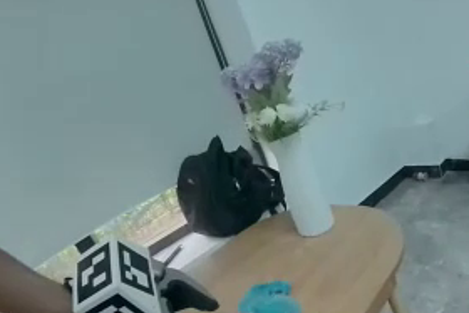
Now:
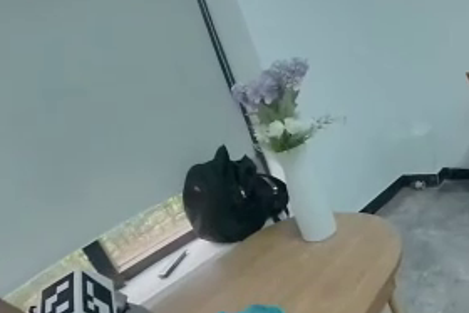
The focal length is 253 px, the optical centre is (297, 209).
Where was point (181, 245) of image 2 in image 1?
[176, 239]
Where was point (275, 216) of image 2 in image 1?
[272, 209]
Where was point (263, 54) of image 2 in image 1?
[258, 40]
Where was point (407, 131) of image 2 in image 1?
[409, 121]
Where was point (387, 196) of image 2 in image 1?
[388, 188]
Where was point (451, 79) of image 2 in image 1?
[453, 69]
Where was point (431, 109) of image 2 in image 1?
[433, 99]
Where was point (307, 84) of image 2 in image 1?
[301, 69]
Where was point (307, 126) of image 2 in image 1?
[301, 113]
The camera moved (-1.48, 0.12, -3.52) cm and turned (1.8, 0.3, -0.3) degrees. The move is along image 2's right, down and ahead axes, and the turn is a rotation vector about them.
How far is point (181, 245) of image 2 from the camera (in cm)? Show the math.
Match in image 1: (176, 239)
Lens distortion: too large to triangulate
Depth by eye ~ 113.4 cm
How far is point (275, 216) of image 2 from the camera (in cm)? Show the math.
Match in image 1: (272, 209)
Lens distortion: small
Corrected for the turn = (272, 209) rotated by (-1.8, -0.3, 0.3) degrees = (271, 217)
Parallax in x = 271 - 275 = -4 px, too small to triangulate
Depth by eye ~ 109.5 cm
